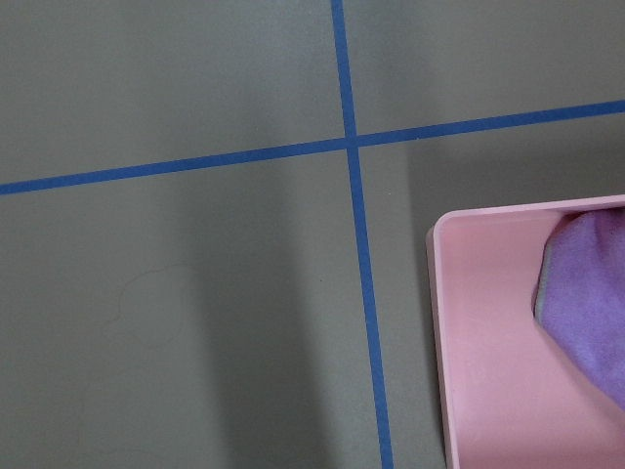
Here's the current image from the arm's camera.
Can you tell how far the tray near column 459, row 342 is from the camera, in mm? 387 mm.
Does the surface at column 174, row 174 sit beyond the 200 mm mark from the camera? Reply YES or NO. YES.
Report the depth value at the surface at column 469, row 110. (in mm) 387 mm.
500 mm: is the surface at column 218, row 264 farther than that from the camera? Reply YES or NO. NO.
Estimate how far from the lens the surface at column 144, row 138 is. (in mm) 415 mm.
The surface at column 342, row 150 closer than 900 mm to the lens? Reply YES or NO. YES.
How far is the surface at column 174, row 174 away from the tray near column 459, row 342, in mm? 293 mm.
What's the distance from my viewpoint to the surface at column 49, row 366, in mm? 425 mm.
